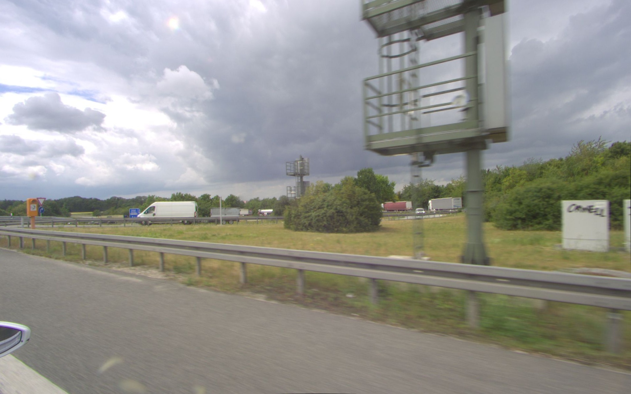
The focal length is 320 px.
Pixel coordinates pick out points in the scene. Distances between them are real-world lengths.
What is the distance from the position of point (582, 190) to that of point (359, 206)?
47.9 ft

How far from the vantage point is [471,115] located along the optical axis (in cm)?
548

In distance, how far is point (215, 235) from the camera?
1680 cm

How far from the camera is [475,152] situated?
5465 millimetres

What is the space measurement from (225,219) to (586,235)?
101ft

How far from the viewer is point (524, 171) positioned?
76.0 metres

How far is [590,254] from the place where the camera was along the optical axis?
10399 millimetres

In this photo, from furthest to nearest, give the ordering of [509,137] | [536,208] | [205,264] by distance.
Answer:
[536,208] > [205,264] > [509,137]

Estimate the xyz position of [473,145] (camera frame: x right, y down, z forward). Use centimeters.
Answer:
(264, -93, 541)

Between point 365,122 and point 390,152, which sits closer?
point 365,122

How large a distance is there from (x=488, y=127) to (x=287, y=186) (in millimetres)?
26914

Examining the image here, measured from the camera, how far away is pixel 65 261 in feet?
29.5

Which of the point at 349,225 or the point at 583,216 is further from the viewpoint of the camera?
the point at 349,225

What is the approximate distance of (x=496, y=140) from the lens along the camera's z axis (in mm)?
5787

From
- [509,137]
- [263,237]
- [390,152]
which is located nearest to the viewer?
[509,137]

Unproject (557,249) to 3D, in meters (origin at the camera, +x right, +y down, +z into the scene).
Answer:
(8.95, 1.64, 11.93)

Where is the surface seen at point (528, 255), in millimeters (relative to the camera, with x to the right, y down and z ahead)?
(6682, 1592, 10149)

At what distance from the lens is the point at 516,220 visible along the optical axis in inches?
844

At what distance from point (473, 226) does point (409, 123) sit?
2141 mm

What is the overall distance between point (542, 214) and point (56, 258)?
24712 mm

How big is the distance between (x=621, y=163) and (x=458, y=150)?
56.1 metres

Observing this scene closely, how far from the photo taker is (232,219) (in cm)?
3567

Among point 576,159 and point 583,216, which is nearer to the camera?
point 583,216
